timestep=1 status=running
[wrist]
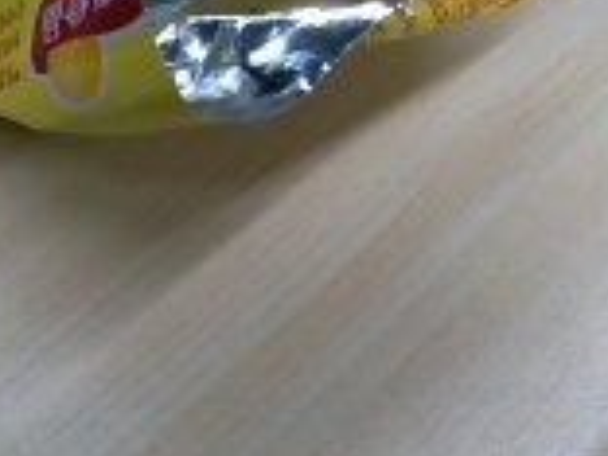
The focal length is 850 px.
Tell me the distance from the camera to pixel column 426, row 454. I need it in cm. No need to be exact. 10
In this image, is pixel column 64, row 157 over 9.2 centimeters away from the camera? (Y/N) Y.
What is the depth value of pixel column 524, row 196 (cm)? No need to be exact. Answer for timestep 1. 12
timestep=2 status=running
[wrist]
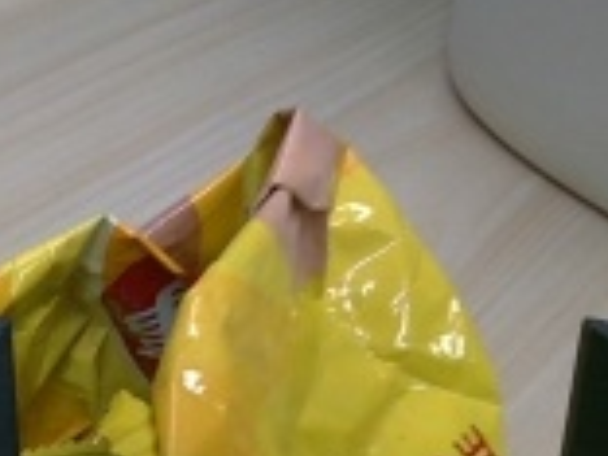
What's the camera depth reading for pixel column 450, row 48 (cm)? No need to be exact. 29
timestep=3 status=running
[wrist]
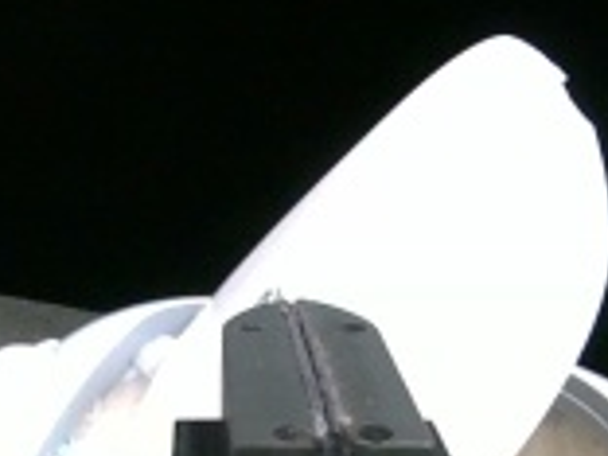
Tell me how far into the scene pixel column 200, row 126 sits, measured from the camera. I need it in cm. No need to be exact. 137
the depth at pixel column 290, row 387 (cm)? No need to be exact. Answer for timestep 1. 10
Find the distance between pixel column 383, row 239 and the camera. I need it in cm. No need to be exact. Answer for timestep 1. 12
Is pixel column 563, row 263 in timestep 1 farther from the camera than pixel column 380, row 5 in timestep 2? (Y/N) N.
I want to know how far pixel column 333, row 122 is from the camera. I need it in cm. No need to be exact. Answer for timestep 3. 133
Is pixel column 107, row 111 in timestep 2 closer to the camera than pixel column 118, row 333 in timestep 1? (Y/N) N.
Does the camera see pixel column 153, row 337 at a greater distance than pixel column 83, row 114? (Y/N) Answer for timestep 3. N.
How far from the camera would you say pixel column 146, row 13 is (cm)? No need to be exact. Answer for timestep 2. 31
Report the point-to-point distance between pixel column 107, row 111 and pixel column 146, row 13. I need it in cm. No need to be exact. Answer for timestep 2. 6
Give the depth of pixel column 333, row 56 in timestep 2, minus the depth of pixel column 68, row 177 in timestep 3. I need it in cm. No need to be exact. -114
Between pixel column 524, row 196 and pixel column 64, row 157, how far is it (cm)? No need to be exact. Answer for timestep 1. 6
